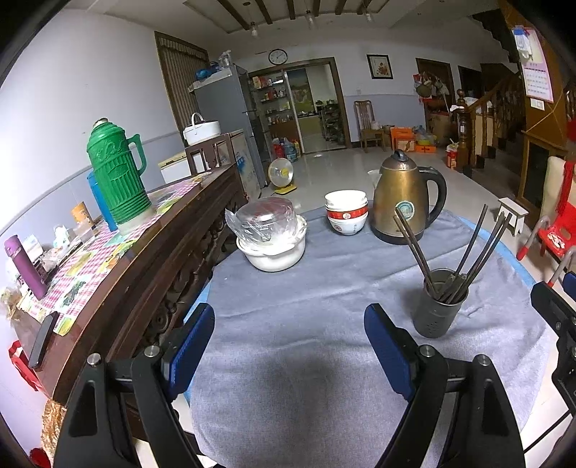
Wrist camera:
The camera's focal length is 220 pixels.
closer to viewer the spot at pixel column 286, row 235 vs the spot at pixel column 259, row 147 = the spot at pixel column 286, row 235
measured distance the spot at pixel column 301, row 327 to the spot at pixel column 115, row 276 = 37.6 cm
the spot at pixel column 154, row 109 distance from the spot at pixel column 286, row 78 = 312.9 cm
